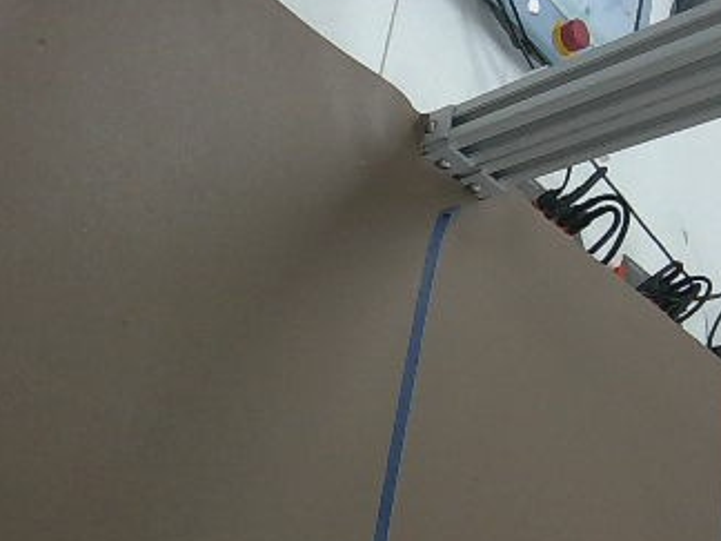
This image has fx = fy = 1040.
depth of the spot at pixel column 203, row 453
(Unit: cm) 50.8 cm
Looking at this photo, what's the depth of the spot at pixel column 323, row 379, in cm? 57.5 cm
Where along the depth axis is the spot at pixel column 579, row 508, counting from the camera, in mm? 720 mm
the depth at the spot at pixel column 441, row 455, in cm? 63.0 cm
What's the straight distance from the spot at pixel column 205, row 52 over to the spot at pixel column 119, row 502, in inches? 9.6 in
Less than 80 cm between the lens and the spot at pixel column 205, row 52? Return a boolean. True
